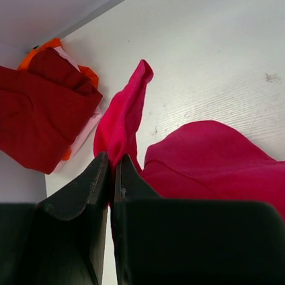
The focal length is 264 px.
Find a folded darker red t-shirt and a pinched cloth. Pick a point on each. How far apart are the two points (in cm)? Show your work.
Folded darker red t-shirt: at (31, 113), depth ≈ 48.6 cm
Pinched cloth: at (124, 113), depth ≈ 14.6 cm
Offset across the image ≈ 17.1 cm
Depth offset = 48.6 - 14.6 = 34.0 cm
Straight-line distance = sqrt(offset across the image^2 + depth offset^2) = sqrt(17.1^2 + 34.0^2) = 38.1 cm
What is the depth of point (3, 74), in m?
0.511
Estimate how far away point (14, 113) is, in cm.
49.9
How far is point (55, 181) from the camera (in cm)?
57.3
